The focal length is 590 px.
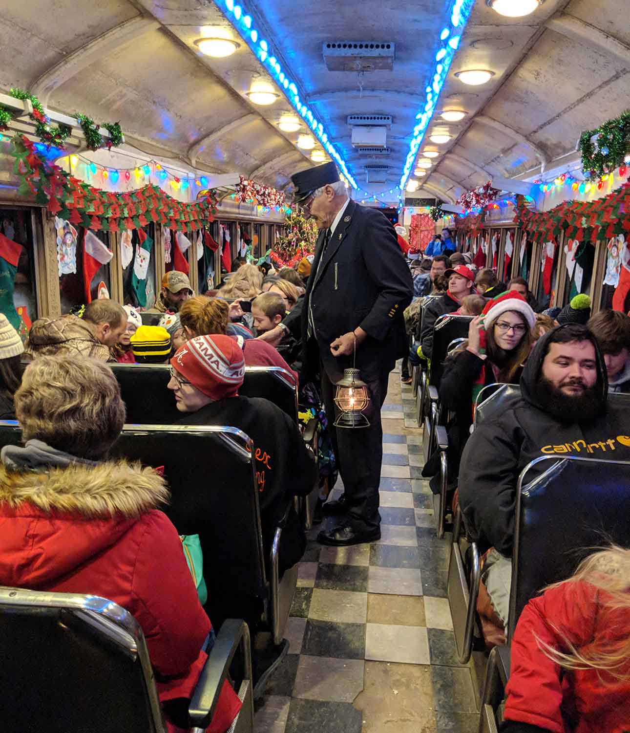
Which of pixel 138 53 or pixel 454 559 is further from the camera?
pixel 138 53

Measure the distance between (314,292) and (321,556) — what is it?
4.64 ft

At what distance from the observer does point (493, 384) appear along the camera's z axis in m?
2.45

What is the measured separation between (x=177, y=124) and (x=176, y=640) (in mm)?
6936

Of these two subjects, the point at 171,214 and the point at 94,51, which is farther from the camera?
the point at 171,214

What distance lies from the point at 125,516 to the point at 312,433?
2.01 metres

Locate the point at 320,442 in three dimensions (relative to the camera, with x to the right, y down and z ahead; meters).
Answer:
(0.03, 0.46, 3.62)

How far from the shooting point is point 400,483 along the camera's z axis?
420 centimetres

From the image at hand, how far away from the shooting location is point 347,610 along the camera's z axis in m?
2.74

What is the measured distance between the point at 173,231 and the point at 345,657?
249 inches

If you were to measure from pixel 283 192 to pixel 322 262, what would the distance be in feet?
37.3

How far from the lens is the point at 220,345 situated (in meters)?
2.04

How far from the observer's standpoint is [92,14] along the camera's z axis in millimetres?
4086

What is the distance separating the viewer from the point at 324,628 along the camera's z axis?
2.60m

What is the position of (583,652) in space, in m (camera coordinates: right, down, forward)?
(0.56, 0.59, 1.23)

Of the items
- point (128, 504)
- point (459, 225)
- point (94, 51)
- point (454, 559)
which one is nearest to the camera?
point (128, 504)

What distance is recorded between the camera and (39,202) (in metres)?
4.29

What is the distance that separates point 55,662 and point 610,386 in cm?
251

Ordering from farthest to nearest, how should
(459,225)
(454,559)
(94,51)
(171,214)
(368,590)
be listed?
(459,225) > (171,214) > (94,51) > (368,590) > (454,559)

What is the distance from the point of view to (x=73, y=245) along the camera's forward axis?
5.00m

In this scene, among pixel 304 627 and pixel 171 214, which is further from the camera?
pixel 171 214

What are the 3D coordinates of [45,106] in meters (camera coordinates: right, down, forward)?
(-2.04, -1.97, 4.50)

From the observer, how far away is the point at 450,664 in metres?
2.38
